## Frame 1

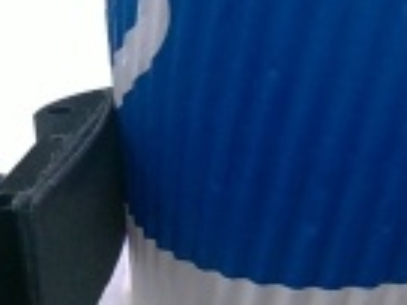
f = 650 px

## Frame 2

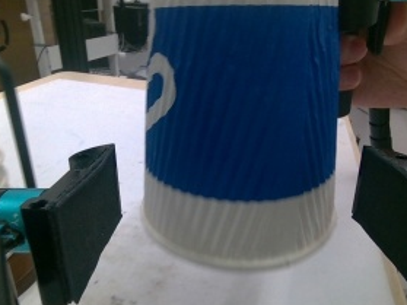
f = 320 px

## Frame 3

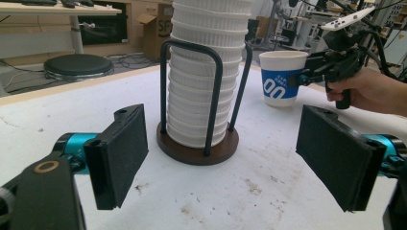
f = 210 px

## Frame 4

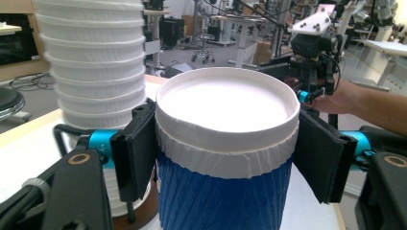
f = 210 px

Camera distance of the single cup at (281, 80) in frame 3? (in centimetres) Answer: 36.3 centimetres
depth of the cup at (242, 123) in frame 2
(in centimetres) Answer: 8.3 centimetres
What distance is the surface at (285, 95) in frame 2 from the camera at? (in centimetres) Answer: 8.2 centimetres
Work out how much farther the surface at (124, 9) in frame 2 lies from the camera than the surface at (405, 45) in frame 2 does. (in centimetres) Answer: 342.9 centimetres
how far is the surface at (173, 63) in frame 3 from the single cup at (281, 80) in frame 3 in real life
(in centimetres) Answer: 22.5 centimetres
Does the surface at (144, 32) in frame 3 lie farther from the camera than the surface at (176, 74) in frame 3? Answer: yes
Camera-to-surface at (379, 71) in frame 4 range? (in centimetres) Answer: 308.5 centimetres
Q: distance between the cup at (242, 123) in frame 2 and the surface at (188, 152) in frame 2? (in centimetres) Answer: 1.7 centimetres
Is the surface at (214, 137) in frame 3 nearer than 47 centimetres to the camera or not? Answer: yes
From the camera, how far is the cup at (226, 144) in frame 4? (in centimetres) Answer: 6.8 centimetres
